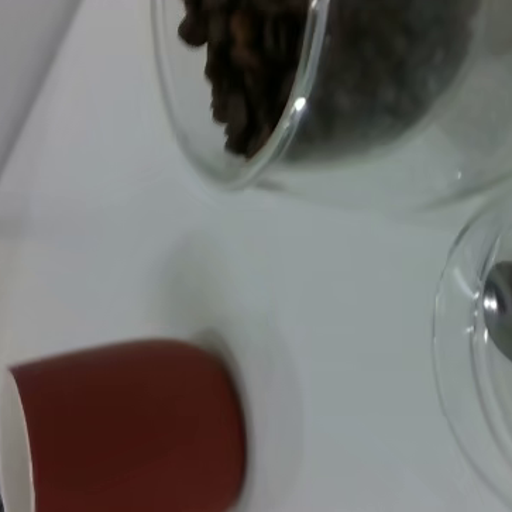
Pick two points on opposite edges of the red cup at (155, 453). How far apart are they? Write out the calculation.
Real size: about 11.1 cm
Edge pixels: (1, 481), (244, 438)
Size in pixels = sqrt((244 - 1)^2 + (481 - 438)^2) = 247 px
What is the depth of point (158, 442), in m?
0.343
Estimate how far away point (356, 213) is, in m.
0.283
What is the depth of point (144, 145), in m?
0.458
